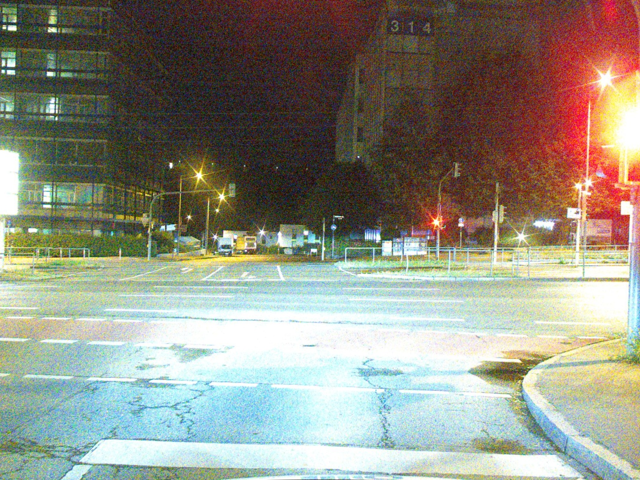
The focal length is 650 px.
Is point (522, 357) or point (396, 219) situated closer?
point (522, 357)

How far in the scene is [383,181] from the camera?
52360 millimetres

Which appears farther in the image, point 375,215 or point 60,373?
point 375,215

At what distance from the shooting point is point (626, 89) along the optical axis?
1977 inches

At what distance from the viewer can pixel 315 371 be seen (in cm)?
785

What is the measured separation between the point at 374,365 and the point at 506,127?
49091 millimetres

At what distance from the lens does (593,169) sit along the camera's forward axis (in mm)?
49753

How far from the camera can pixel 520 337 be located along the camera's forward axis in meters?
11.1

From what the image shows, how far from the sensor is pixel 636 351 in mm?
8765

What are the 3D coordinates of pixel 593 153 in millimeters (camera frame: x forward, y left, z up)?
(50694, -21425, 6478)

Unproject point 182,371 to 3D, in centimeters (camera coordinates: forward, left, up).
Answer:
(751, 160, -146)

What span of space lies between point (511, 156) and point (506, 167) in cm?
92

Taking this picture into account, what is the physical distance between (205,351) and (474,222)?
185ft

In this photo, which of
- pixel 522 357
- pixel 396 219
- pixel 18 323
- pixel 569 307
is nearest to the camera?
pixel 522 357

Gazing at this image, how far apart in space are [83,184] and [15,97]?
949 cm

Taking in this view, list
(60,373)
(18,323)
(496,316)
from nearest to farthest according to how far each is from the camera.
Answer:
(60,373), (18,323), (496,316)

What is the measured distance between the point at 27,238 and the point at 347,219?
89.5 feet

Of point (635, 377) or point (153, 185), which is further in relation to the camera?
point (153, 185)

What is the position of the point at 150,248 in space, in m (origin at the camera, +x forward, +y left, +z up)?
(57.03, 15.01, -0.74)

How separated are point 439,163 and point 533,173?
7.41 metres

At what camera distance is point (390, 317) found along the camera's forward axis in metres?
13.4

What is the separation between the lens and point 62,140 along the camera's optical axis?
58.7 metres

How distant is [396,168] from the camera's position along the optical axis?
52.3 meters
